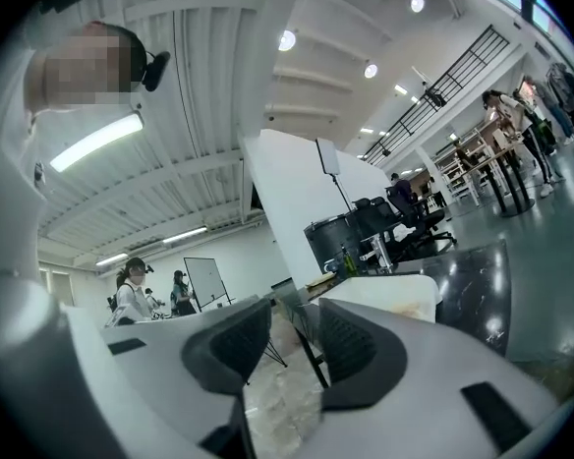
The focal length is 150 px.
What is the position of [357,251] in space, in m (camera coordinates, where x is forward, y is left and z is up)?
(1.799, -0.909, -0.283)

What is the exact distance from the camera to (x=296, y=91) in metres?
4.040

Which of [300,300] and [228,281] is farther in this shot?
[228,281]

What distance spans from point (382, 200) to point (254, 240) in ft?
13.354

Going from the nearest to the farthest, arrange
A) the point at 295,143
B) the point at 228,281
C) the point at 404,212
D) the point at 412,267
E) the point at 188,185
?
1. the point at 412,267
2. the point at 404,212
3. the point at 188,185
4. the point at 295,143
5. the point at 228,281

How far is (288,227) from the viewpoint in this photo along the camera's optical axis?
1.590 metres

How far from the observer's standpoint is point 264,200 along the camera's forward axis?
5.521ft

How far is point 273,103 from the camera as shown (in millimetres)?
4277

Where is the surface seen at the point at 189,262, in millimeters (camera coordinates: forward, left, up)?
(2528, 1875, -647)

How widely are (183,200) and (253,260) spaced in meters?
2.891

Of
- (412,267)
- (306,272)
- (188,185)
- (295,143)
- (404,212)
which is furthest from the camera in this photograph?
(295,143)

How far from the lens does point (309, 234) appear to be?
75.31 inches

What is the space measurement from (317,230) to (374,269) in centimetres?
117.3

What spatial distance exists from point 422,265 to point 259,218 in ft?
15.991

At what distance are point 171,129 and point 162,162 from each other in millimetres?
637

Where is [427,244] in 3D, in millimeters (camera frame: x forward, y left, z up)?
(1838, -2244, -249)

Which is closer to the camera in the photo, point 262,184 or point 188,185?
point 262,184

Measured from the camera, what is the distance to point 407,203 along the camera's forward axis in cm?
196.0

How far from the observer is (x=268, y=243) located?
5231 mm

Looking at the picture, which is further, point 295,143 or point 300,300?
point 295,143

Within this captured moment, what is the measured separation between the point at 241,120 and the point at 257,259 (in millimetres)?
4169

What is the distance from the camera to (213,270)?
10.912 feet

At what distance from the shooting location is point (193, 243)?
4.432 metres
